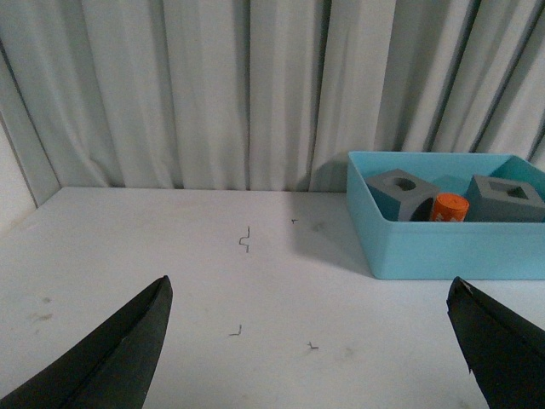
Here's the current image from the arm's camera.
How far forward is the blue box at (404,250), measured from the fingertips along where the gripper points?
approximately 28.0 centimetres
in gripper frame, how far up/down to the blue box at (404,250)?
down 19.9 centimetres
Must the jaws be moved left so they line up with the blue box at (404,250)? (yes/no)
no
